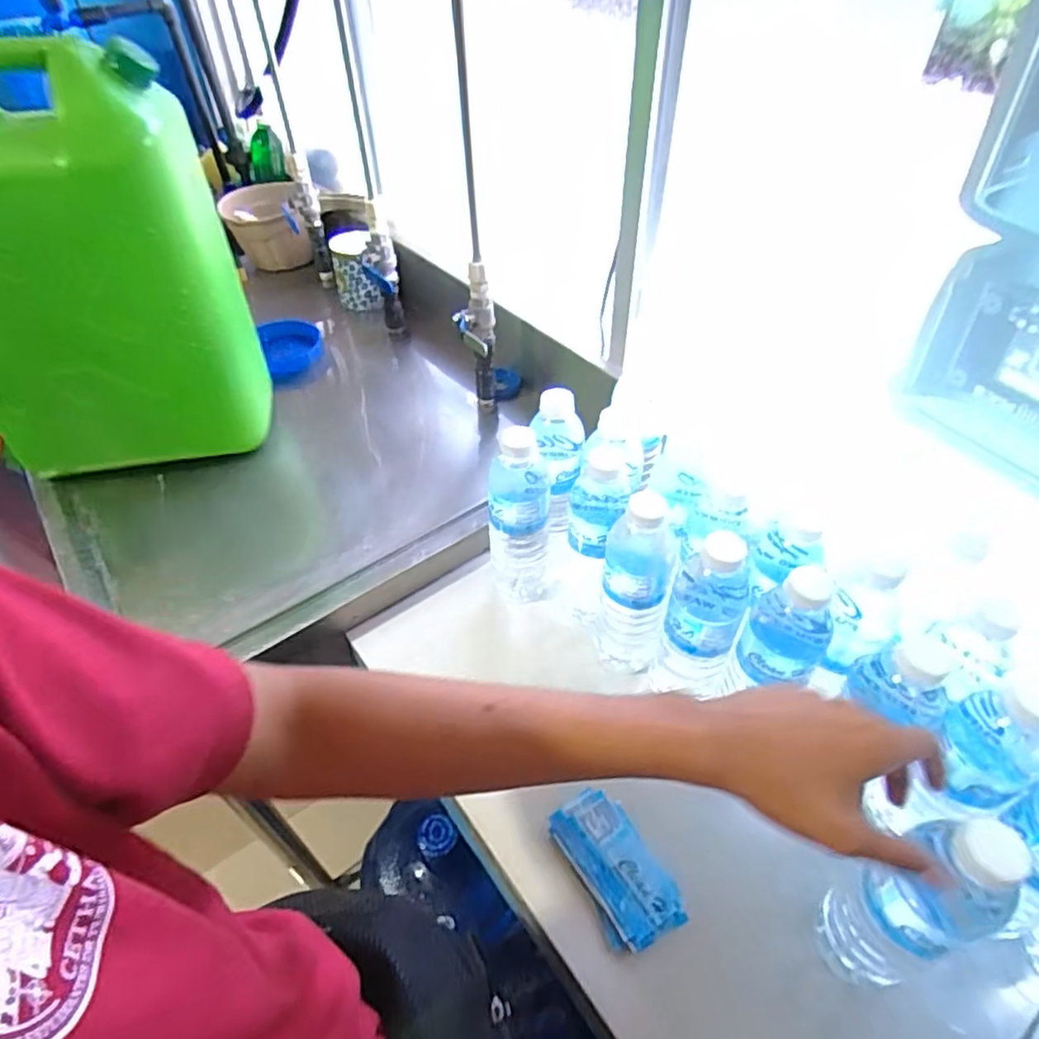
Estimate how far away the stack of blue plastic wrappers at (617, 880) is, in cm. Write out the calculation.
Endpoints: (575, 797), (656, 940)
Physical size ≈ 13.1 cm
Size in the image = √((656 − 575)² + (940 − 797)²) = 164 px
Focal length ≈ 640 px
Distance = focal length × physical size / size in the image = 640 × 13.1 / 164 = 51.1 cm
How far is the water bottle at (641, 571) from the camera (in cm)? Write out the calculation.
Endpoints: (649, 489), (623, 671)
Physical size ≈ 16.7 cm
Size in the image = √((649 − 623)² + (671 − 489)²) = 184 px
Distance = focal length × physical size / size in the image = 640 × 16.7 / 184 = 58.1 cm
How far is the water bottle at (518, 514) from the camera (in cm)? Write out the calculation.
Endpoints: (518, 424), (518, 603)
Physical size ≈ 17.8 cm
Size in the image = 603 − 424 = 179 px
Distance = focal length × physical size / size in the image = 640 × 17.8 / 179 = 63.6 cm
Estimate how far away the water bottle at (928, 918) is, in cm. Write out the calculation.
Endpoints: (823, 948), (1027, 846)
Physical size ≈ 14.0 cm
Size in the image = √((1027 − 823)² + (948 − 846)²) = 228 px
Distance = focal length × physical size / size in the image = 640 × 14.0 / 228 = 39.3 cm
